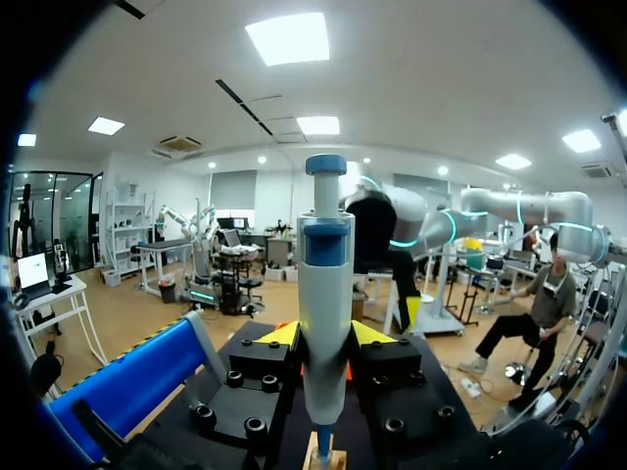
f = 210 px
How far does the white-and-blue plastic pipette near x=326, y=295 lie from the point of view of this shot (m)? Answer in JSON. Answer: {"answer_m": 0.09}
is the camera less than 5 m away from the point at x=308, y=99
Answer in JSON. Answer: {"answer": true}
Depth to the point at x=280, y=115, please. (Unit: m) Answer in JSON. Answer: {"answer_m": 2.45}
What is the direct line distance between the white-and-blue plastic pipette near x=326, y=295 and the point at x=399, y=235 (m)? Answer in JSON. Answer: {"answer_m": 0.36}
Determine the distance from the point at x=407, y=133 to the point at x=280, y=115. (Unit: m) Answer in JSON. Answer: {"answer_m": 1.95}
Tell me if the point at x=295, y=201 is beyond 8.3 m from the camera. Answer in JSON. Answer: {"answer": false}
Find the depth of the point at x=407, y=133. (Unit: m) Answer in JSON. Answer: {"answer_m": 2.78}
